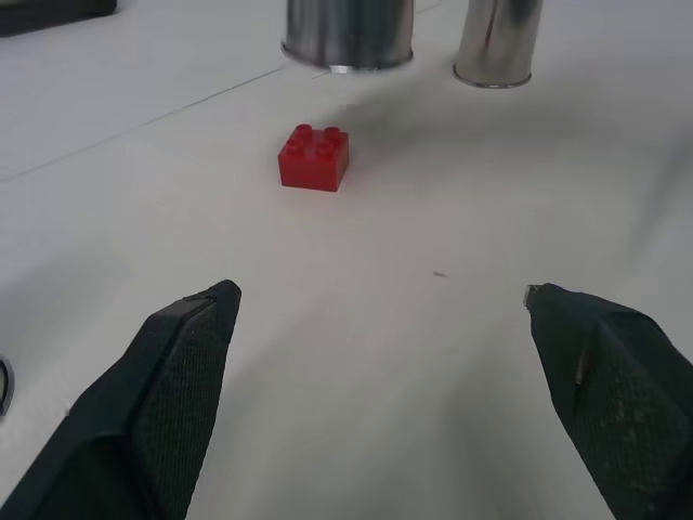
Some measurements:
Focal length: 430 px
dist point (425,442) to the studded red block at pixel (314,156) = 0.143 meters
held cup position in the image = can't see any held cup
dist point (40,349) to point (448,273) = 0.155 meters
